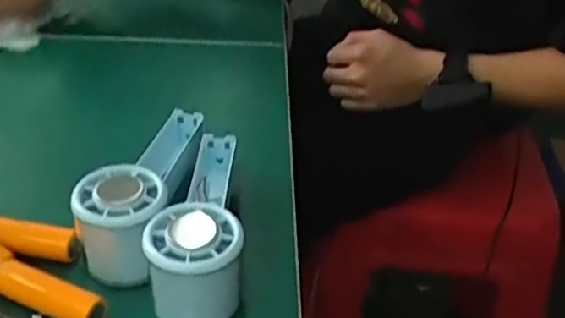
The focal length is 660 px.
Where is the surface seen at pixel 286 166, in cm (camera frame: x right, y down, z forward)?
(0.3, 0.6, 55.4)

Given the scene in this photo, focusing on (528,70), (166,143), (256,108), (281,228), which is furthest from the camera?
(528,70)

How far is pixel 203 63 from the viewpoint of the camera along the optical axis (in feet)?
2.117

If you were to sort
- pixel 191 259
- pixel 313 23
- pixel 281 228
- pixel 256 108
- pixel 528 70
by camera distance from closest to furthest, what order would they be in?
1. pixel 191 259
2. pixel 281 228
3. pixel 256 108
4. pixel 528 70
5. pixel 313 23

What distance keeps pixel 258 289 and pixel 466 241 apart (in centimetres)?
44.6

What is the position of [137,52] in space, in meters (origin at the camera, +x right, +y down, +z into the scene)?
(-0.146, -0.107, 0.661)

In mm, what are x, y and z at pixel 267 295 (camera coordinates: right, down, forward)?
(-9, 87, 421)

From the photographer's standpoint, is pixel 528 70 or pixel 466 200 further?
pixel 466 200

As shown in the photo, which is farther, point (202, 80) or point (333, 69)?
point (333, 69)

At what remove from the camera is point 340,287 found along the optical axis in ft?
3.032

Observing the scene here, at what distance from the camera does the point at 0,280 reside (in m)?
0.404

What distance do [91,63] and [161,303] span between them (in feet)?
1.149

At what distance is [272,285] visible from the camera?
427 mm

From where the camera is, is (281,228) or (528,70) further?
(528,70)

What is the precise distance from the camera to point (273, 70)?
0.652 m

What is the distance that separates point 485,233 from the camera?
781 millimetres

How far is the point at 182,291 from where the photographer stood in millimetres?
392

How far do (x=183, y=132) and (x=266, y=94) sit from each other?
0.135 metres

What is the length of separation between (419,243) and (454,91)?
212mm

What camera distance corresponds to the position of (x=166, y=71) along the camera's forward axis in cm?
65.8

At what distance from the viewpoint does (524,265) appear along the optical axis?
0.805 metres

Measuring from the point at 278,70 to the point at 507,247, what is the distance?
0.358 m

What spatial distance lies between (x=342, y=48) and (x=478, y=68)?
0.149 meters
